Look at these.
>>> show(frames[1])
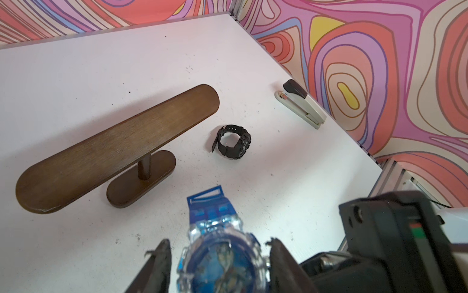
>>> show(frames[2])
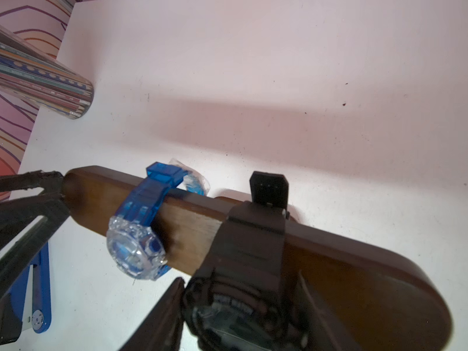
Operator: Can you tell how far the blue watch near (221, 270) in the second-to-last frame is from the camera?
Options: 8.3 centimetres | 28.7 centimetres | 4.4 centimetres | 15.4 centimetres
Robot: 8.3 centimetres
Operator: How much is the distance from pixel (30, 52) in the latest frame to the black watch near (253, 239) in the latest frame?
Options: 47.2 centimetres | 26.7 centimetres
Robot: 47.2 centimetres
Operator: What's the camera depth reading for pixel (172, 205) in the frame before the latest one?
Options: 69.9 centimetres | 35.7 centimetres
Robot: 35.7 centimetres
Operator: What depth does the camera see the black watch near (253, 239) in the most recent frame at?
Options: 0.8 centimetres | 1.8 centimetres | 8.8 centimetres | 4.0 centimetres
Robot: 8.8 centimetres
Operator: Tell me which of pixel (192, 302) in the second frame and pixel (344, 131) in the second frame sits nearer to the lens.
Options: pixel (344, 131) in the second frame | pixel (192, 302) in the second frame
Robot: pixel (192, 302) in the second frame
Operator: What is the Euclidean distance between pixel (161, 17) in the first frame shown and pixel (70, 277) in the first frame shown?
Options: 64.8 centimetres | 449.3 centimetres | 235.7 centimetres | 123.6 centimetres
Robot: 64.8 centimetres
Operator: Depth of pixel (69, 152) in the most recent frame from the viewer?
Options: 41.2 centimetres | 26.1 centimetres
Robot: 41.2 centimetres
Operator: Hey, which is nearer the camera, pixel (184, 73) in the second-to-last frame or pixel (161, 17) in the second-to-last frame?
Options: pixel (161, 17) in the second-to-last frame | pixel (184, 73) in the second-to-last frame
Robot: pixel (184, 73) in the second-to-last frame
